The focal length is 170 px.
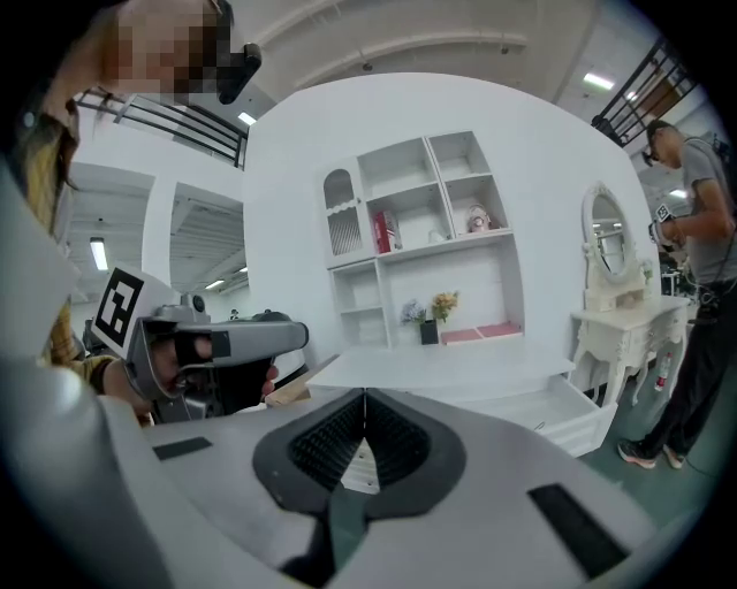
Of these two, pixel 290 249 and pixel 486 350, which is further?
pixel 290 249

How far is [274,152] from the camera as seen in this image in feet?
4.330

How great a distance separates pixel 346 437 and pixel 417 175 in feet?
4.239

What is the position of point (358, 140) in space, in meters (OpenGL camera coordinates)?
(-0.071, 1.202, -1.037)

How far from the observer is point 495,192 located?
2.175 ft

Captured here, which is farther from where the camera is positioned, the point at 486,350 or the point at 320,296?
the point at 320,296

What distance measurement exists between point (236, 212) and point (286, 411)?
2450mm

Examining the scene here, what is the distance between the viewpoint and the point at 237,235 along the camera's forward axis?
96.55 inches

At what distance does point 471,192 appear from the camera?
0.820 metres

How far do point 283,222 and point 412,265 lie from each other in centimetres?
112.0

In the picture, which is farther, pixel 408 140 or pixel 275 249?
pixel 275 249

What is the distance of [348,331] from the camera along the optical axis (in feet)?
3.342

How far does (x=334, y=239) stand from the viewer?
0.921 metres

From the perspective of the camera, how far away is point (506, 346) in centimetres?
62.0

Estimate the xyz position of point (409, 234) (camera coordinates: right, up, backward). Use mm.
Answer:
(255, 410, -1022)

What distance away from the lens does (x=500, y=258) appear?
32.80 inches

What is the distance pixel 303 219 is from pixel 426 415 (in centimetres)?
146.5

